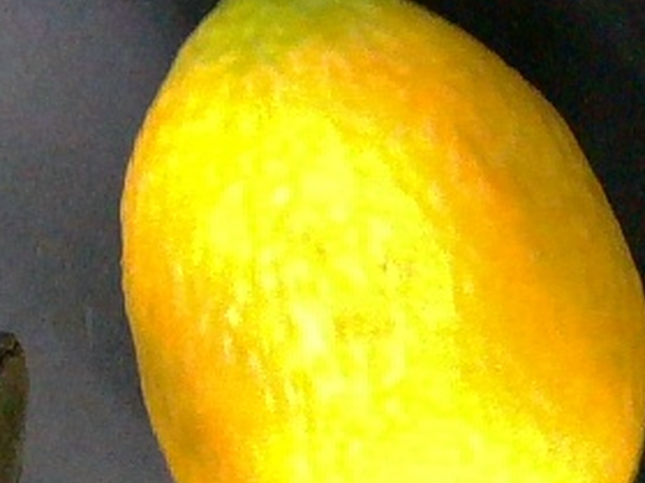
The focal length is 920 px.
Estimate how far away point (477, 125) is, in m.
0.10
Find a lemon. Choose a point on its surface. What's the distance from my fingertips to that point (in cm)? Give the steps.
Where the fingertips would meet: at (399, 372), depth ≈ 10.0 cm
Lemon: at (384, 294), depth ≈ 9.0 cm
Forward = object depth - fingertip depth = 9.0 - 10.0 = -1.0 cm
Right of the fingertips ≈ -0.2 cm
Down from the fingertips ≈ -1.0 cm
Distance = √(forward² + right² + down²) = √((-1.0)² + (-0.2)² + (-1.0)²) = 1.4 cm
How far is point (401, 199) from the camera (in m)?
0.09
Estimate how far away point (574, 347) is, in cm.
9.6
